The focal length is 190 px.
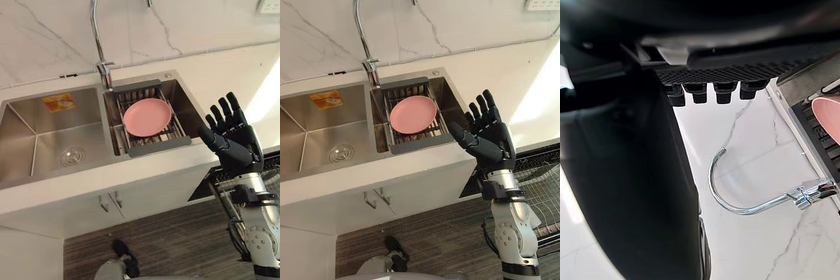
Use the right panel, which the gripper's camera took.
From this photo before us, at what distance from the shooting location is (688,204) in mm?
67

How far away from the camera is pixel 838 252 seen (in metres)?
0.569

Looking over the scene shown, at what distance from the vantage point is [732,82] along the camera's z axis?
0.374ft

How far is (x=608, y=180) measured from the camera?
0.052 meters

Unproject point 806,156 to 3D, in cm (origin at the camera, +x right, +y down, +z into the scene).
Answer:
(33.7, 5.2, 59.3)

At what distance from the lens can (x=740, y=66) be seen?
0.066m

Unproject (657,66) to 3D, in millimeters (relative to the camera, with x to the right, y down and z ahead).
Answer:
(-14, -24, 64)

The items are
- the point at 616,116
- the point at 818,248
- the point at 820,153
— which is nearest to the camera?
the point at 616,116

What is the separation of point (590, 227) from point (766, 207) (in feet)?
1.868

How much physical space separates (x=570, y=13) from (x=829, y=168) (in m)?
0.533

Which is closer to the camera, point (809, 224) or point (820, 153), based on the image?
point (820, 153)

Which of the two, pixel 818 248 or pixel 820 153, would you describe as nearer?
pixel 820 153

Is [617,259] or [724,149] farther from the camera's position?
[724,149]

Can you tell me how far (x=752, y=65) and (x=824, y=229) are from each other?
0.700m

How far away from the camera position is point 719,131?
0.669 m

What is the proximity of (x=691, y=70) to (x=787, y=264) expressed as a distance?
74.0cm

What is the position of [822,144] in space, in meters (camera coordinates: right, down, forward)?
(0.294, 0.010, 0.448)

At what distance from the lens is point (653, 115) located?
0.054 meters

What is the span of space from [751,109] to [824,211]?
394mm

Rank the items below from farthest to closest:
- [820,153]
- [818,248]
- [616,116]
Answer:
1. [818,248]
2. [820,153]
3. [616,116]

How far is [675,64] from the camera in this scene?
63 millimetres

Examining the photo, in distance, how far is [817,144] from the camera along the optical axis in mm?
450

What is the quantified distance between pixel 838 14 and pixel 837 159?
49.8 cm
